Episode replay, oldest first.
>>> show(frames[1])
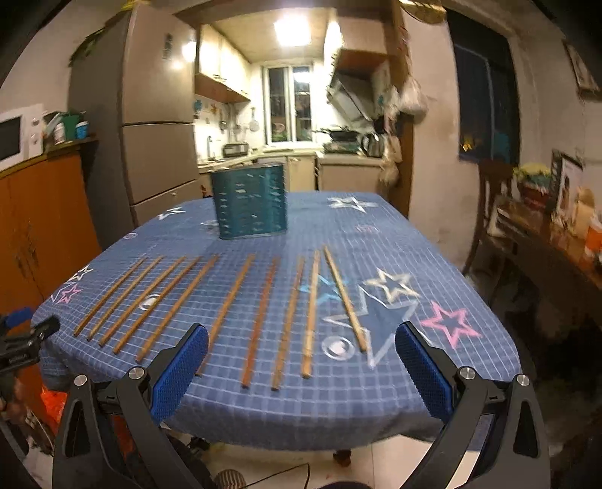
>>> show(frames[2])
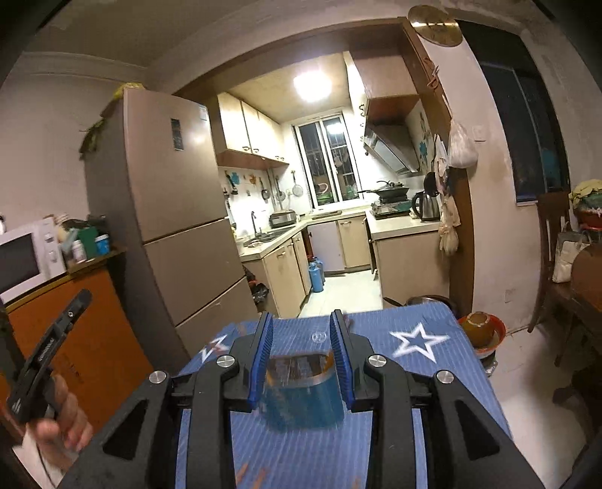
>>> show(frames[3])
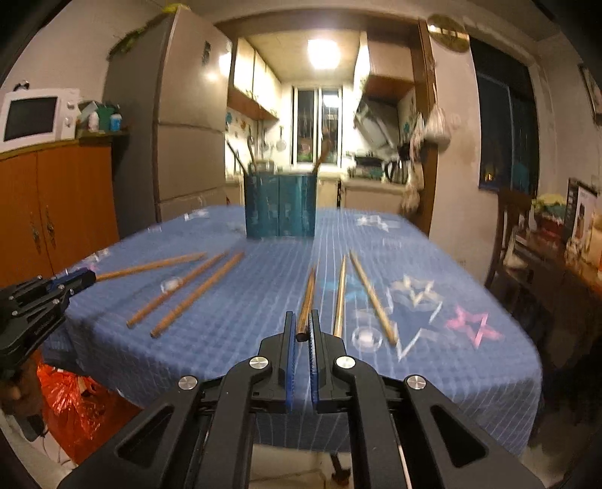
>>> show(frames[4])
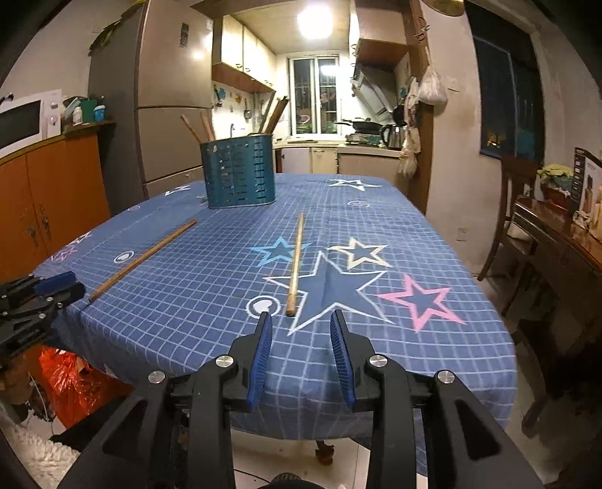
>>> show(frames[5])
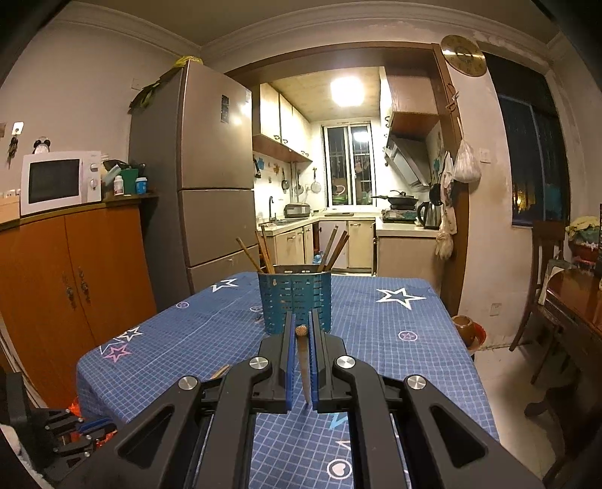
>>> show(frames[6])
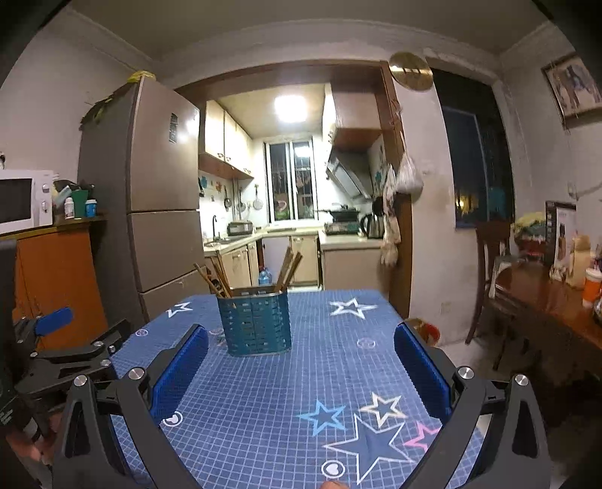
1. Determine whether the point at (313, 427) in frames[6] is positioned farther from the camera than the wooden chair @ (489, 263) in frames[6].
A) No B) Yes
A
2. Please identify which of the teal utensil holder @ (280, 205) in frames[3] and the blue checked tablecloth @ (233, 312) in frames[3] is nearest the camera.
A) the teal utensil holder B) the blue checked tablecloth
B
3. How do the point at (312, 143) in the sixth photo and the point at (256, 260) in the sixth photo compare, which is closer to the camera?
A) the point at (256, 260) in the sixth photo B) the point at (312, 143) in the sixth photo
A
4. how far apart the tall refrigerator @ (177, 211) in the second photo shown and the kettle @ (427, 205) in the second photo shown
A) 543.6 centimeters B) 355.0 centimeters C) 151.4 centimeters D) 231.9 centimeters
C
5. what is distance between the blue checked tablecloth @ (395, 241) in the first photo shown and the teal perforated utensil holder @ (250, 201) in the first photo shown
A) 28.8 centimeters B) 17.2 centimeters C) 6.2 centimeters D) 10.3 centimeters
A
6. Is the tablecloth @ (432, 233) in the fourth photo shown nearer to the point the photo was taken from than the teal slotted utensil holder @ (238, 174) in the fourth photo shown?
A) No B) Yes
B
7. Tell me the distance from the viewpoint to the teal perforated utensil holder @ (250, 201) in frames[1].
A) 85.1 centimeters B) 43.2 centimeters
B
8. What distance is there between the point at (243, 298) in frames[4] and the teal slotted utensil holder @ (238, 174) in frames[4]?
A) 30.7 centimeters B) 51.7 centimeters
A
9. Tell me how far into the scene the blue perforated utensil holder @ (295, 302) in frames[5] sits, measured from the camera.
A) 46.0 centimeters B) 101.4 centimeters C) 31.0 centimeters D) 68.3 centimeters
A
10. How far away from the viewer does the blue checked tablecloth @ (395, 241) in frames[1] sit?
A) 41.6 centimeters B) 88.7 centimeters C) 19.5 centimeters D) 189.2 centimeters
A
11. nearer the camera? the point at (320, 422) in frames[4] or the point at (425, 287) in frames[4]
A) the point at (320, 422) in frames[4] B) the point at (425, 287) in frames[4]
A
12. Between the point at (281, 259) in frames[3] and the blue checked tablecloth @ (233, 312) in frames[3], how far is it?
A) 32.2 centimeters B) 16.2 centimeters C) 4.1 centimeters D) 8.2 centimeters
B
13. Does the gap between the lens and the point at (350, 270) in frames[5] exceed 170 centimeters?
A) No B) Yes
B
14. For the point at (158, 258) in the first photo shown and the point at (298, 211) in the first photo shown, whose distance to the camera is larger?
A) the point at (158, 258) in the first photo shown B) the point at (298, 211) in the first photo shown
B
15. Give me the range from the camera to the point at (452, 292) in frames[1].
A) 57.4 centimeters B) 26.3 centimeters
B
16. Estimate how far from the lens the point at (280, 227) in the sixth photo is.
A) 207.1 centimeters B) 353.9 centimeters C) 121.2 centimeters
B
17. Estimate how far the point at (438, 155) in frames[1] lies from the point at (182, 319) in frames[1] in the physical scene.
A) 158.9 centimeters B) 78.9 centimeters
A
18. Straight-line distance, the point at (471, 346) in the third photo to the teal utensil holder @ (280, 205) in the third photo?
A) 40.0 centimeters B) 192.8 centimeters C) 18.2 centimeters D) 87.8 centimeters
A
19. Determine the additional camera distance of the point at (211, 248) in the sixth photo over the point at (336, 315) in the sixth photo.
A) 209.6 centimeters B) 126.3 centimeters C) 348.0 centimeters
B
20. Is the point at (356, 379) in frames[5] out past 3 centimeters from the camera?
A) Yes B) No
A
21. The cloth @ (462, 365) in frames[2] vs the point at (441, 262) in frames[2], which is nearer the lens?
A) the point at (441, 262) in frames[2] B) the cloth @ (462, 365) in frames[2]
B
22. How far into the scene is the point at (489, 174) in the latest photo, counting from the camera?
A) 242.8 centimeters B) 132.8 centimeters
B
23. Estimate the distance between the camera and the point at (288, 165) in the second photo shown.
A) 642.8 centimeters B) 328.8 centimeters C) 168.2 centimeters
B
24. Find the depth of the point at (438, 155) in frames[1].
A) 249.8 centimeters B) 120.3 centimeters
B
